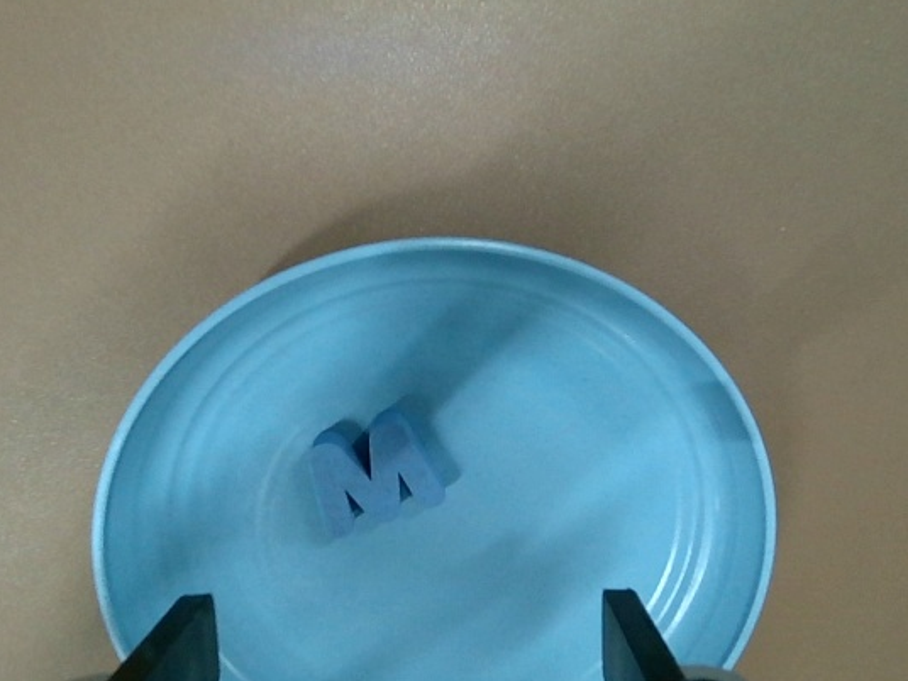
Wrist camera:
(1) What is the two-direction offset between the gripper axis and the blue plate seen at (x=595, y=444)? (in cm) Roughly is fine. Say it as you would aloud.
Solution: Right six centimetres / up three centimetres
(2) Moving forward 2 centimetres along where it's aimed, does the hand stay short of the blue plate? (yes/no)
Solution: Yes
